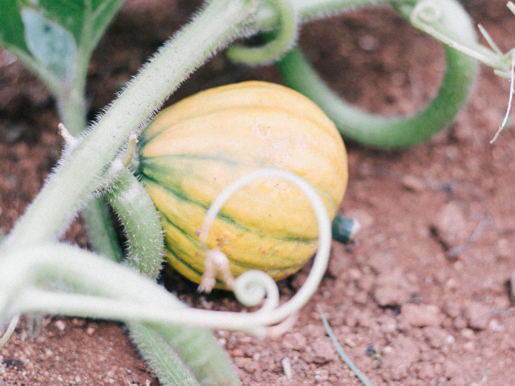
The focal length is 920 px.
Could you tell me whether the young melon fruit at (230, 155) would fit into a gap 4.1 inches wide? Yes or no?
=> Yes
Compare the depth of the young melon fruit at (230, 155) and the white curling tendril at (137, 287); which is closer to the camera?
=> The white curling tendril
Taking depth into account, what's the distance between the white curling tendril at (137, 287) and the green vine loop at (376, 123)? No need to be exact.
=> 8 inches
